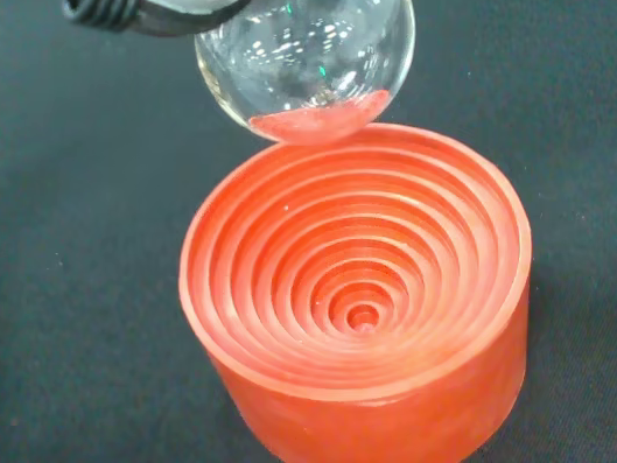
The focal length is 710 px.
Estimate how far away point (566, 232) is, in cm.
24.8
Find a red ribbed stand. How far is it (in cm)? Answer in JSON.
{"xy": [362, 288], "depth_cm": 23.3}
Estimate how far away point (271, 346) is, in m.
0.20
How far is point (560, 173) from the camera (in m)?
0.27
